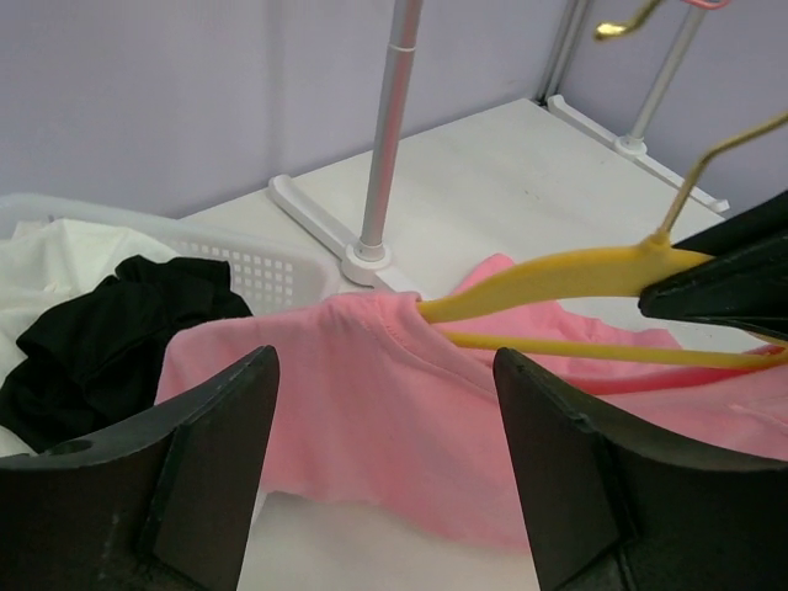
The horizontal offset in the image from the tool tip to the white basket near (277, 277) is 11.3 centimetres left.
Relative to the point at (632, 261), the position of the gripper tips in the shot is lower.
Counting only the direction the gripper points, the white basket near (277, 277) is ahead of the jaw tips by 23.2 centimetres.
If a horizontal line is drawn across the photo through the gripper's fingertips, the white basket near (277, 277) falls above it.
